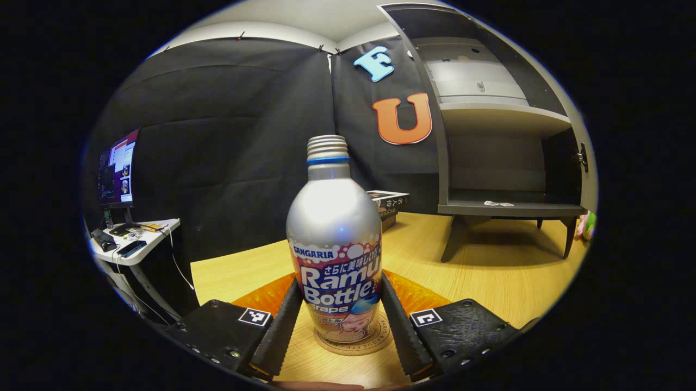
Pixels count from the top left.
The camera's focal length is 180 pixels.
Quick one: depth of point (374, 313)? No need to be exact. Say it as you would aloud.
five inches
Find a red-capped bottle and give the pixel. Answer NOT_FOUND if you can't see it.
NOT_FOUND
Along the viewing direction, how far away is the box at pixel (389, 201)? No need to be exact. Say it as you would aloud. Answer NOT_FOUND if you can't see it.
eighteen inches
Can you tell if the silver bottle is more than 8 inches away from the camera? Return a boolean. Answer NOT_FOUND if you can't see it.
false
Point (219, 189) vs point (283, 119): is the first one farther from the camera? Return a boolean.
false
